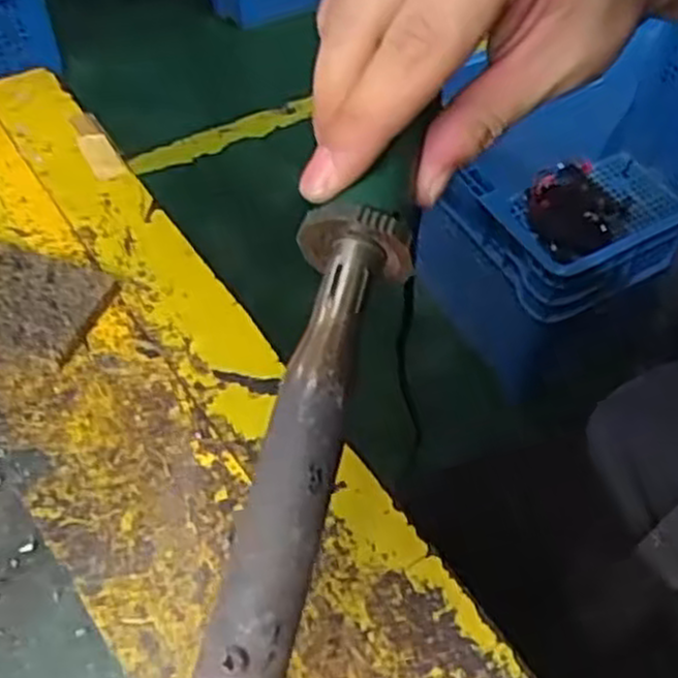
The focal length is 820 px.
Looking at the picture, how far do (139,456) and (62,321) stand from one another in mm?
58

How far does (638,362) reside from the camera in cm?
114.3

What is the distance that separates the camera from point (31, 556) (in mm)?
249

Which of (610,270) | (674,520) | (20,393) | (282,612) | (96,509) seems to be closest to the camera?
(282,612)

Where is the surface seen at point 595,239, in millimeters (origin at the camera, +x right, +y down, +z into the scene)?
(428, -166, 1346)

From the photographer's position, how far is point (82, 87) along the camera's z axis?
1561 mm

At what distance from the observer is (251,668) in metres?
0.181

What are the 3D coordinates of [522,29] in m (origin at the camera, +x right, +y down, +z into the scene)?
(0.054, -0.090, 0.240)

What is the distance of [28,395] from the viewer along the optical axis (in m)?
0.284

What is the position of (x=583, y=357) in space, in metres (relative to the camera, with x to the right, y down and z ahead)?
(0.346, 0.025, 1.140)

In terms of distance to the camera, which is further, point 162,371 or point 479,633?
point 162,371

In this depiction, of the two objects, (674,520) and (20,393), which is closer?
(20,393)

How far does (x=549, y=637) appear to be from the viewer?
1.173 feet

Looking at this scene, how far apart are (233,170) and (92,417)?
1.197m

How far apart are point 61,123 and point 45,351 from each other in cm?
12.7

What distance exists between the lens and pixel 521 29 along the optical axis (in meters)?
0.241

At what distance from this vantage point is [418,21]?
221 mm

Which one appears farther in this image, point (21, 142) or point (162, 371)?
point (21, 142)

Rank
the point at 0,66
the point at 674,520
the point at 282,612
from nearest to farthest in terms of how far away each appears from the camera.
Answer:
1. the point at 282,612
2. the point at 674,520
3. the point at 0,66

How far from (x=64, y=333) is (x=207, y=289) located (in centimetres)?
5.1

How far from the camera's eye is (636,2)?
251mm

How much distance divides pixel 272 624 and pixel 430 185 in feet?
0.441
